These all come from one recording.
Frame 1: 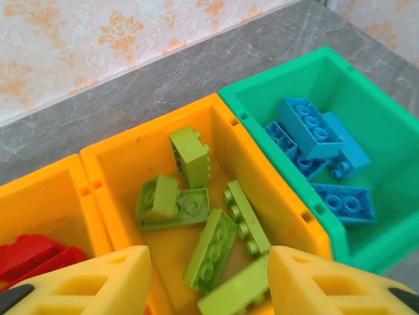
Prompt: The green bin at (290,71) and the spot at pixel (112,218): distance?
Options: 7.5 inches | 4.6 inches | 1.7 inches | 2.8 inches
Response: 7.5 inches

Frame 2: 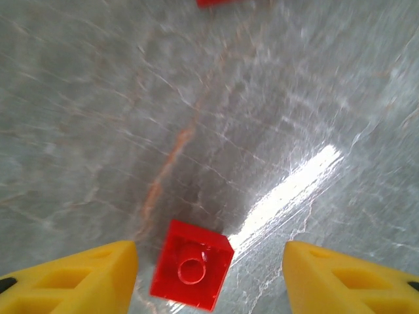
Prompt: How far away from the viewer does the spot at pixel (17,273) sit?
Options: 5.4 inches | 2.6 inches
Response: 2.6 inches

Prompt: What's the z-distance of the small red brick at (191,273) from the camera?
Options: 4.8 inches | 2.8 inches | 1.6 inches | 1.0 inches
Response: 4.8 inches

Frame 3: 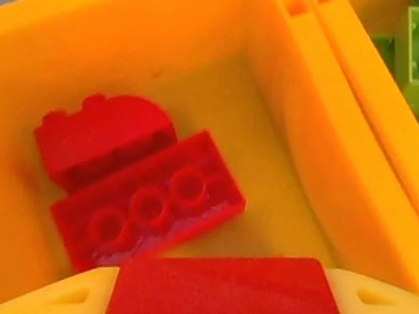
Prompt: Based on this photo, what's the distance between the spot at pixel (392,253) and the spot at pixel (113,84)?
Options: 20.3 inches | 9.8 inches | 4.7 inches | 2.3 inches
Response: 4.7 inches

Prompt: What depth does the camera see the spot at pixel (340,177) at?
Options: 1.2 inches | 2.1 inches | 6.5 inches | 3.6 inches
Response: 6.5 inches

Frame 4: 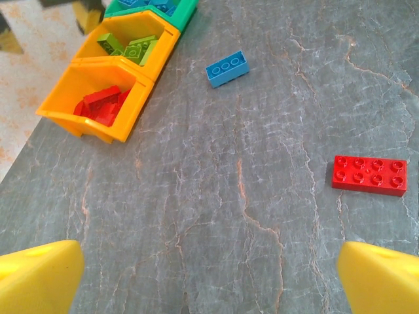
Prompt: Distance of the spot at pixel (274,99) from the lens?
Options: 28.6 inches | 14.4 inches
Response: 14.4 inches

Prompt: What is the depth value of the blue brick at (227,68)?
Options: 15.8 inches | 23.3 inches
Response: 15.8 inches

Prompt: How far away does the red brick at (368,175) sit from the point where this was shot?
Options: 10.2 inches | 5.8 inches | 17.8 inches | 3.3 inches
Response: 10.2 inches

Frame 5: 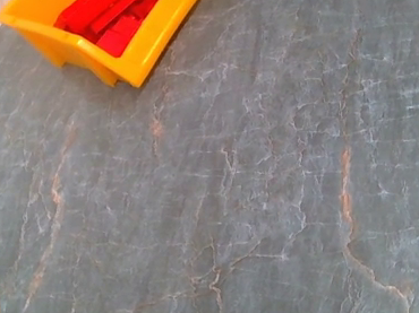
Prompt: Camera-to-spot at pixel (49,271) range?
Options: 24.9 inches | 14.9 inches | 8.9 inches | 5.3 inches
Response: 14.9 inches

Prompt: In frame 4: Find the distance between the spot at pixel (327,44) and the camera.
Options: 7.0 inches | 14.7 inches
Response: 14.7 inches

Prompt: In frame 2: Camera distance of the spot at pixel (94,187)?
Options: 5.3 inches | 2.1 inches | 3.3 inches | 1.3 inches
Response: 5.3 inches

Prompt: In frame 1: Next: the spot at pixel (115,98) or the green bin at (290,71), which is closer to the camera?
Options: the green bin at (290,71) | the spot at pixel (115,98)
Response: the green bin at (290,71)

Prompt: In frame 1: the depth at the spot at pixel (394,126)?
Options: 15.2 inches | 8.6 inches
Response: 8.6 inches

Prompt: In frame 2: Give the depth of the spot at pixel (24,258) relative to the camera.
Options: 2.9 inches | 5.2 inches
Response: 5.2 inches

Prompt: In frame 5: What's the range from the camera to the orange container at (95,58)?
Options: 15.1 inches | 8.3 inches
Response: 15.1 inches

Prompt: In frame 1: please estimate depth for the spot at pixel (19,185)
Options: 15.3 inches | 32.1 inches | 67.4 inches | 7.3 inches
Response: 7.3 inches

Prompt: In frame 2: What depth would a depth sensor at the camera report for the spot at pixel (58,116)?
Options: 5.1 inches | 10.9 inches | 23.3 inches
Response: 5.1 inches

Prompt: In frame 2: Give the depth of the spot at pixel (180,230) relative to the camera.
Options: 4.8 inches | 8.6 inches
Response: 4.8 inches

